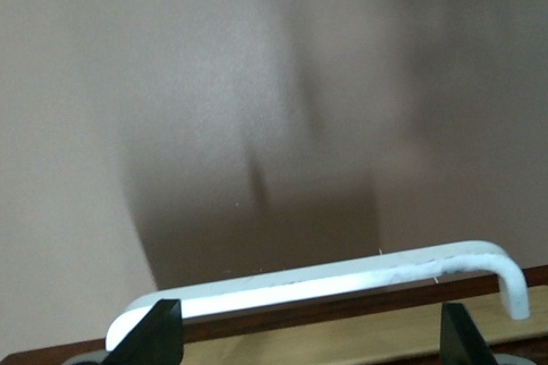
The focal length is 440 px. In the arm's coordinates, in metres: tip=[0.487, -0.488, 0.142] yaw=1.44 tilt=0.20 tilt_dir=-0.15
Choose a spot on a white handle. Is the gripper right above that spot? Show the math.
White handle: at (326, 283)
Spot straight below the gripper: (315, 288)
Error right in the picture: about 0.005 m
Error up in the picture: about 0.003 m
Picture right, in the arm's axes = (cos(yaw), sin(yaw)) = (cos(1.44), sin(1.44)) = (0.130, 0.991)
Picture up, in the arm's axes = (-sin(yaw), cos(yaw)) = (-0.991, 0.130)
Move = error right * picture right + error up * picture up = 0.005 * (0.130, 0.991) + 0.003 * (-0.991, 0.130) = (-0.002, 0.005) m
Target = tip + move = (0.487, -0.488) + (-0.002, 0.005) = (0.485, -0.483) m
Length of the move = sqrt((-0.002)^2 + 0.005^2) = 0.005 m
Lined up (within 0.02 m)? 0.005 < 0.02, so yes
